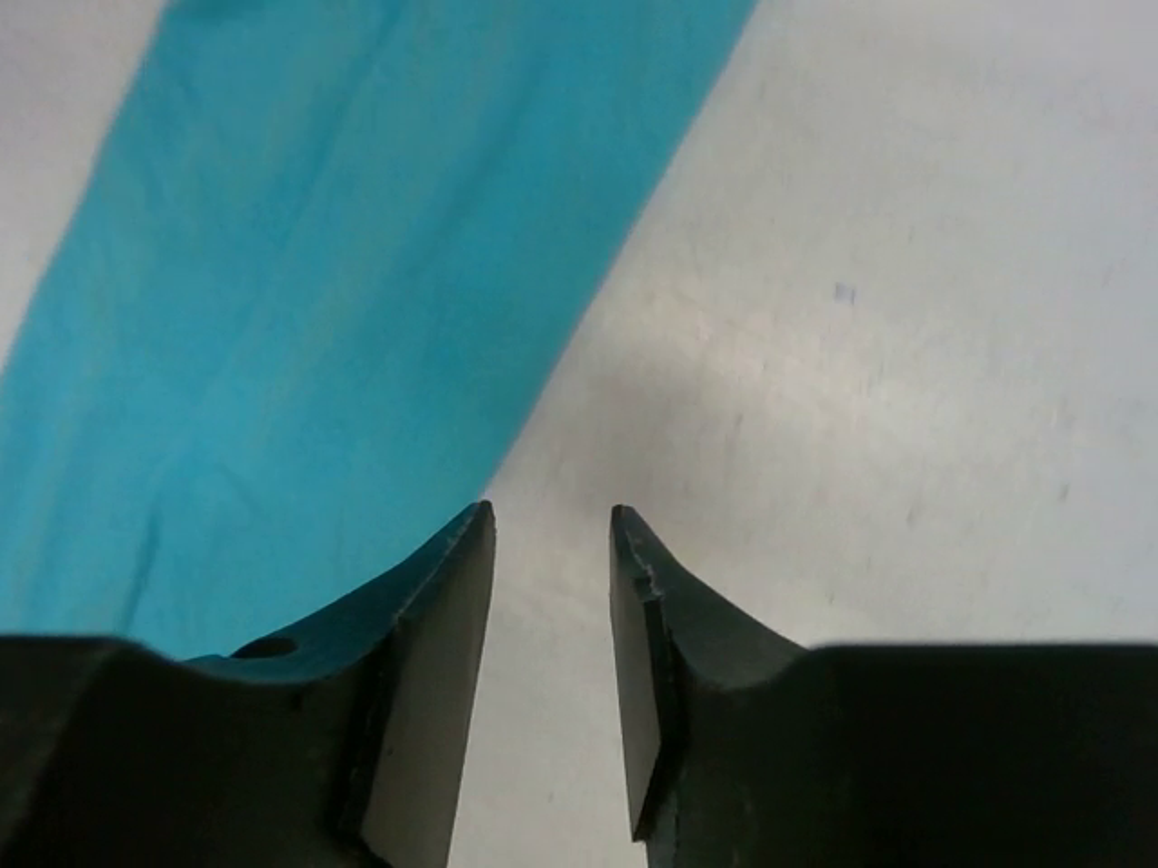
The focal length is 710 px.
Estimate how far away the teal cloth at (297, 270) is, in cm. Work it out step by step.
Real size ≈ 18.1 cm
Endpoints: (99, 160), (532, 401)
Size in the image = √((532 - 99)² + (401 - 160)²) = 496 px
Distance = focal length × real size / size in the image = 710 × 18.1 / 496 = 25.9 cm
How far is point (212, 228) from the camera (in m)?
0.249
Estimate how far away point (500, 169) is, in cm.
23.2
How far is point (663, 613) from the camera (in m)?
0.091
